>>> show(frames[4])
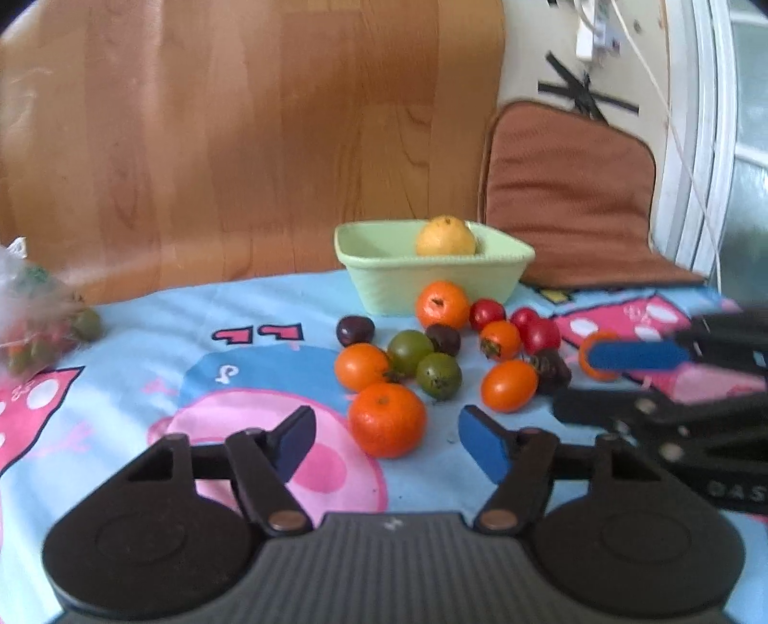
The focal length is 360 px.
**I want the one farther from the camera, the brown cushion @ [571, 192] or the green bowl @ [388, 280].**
the brown cushion

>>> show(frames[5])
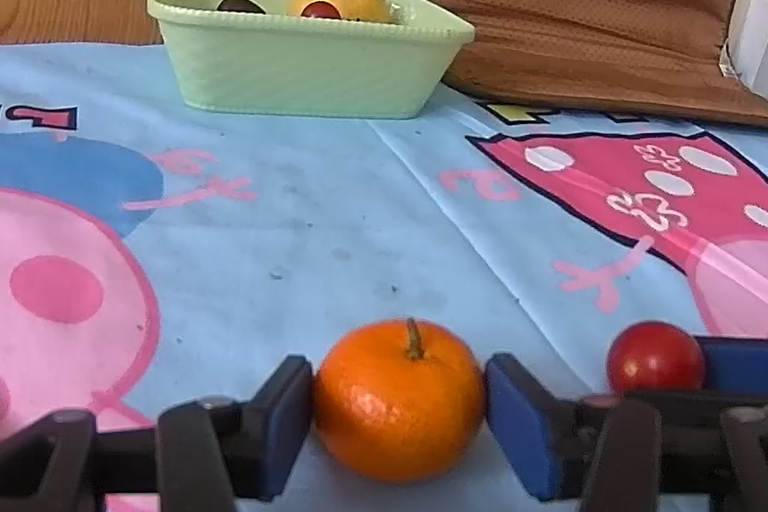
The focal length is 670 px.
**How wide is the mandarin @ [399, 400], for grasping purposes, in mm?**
37 millimetres

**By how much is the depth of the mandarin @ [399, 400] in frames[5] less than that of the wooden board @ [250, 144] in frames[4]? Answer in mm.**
209 millimetres

